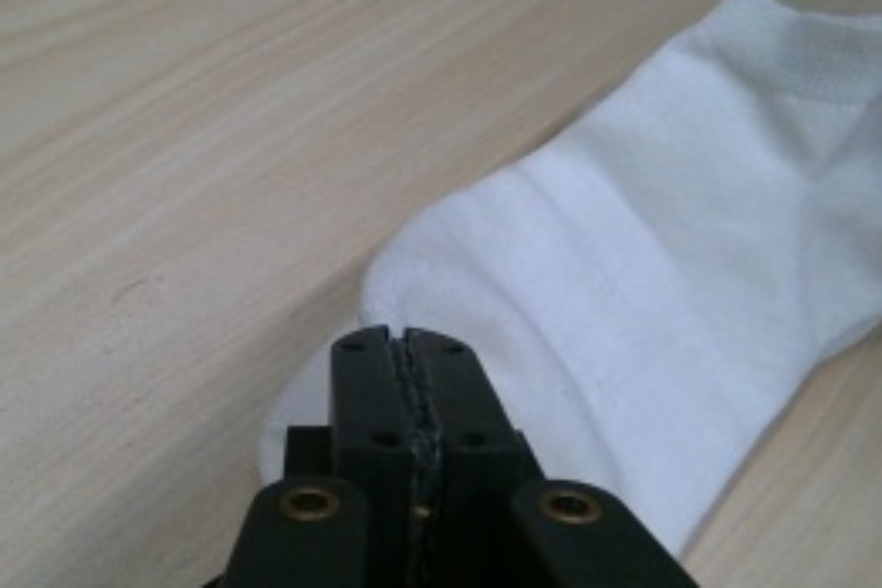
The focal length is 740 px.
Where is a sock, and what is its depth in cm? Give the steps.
Location: (670, 261)
Edge pixels: (588, 112), (841, 347)
Span in the image = √((841 − 588)² + (347 − 112)²) = 345 px
Real span ≈ 8.6 cm
Distance = focal length × real span / span in the image = 740 × 8.6 / 345 = 18.4 cm
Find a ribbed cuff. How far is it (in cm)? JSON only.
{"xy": [829, 59], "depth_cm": 16.4}
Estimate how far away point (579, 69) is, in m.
0.226
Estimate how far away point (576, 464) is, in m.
0.119
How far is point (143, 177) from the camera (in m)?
0.175
